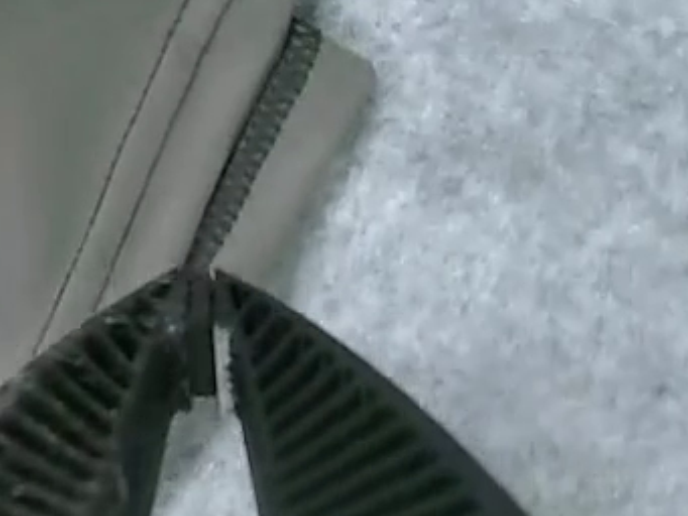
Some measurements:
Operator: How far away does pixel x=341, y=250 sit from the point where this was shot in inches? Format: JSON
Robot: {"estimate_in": 7.3}
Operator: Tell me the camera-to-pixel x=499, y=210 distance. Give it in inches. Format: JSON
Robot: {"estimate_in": 7.3}
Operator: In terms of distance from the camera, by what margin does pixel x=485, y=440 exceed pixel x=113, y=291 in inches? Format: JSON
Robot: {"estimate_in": 1.4}
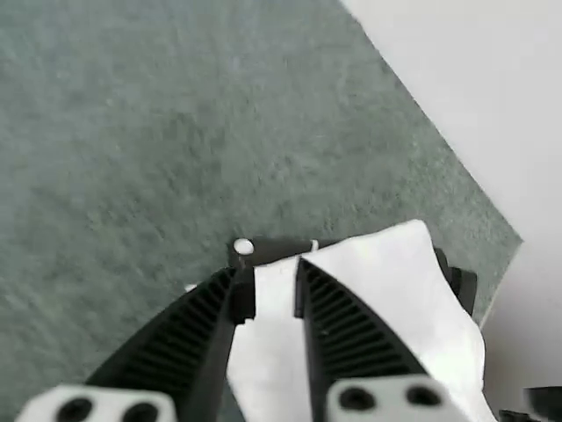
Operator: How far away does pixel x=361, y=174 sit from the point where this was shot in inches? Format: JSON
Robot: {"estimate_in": 14.8}
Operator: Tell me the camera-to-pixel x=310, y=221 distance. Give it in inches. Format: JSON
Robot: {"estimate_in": 13.1}
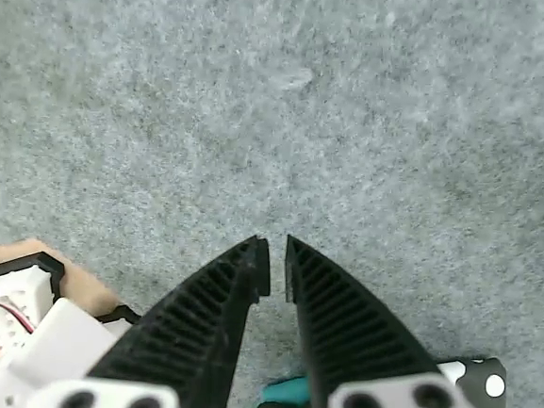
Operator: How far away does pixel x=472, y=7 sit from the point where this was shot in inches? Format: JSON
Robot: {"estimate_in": 6.2}
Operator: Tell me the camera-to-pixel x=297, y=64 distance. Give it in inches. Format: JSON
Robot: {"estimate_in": 6.8}
